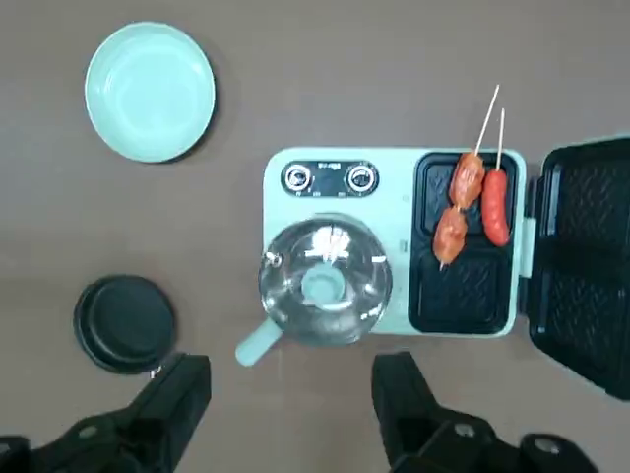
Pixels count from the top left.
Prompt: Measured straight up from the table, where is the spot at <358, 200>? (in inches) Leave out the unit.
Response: 2.0

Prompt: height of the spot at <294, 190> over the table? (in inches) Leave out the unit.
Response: 2.1

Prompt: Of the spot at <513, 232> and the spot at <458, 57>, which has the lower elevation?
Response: spot at <458, 57>

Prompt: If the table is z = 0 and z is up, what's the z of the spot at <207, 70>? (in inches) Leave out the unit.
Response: 0.7

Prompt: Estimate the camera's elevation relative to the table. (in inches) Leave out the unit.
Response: 22.8

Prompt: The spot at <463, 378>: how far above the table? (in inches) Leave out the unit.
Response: 0.0

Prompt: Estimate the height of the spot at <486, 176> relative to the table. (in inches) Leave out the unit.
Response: 2.3

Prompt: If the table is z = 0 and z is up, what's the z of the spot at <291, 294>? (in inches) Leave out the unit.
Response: 6.0

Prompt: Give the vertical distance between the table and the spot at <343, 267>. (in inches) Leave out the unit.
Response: 6.1

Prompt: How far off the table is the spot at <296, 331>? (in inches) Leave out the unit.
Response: 5.8

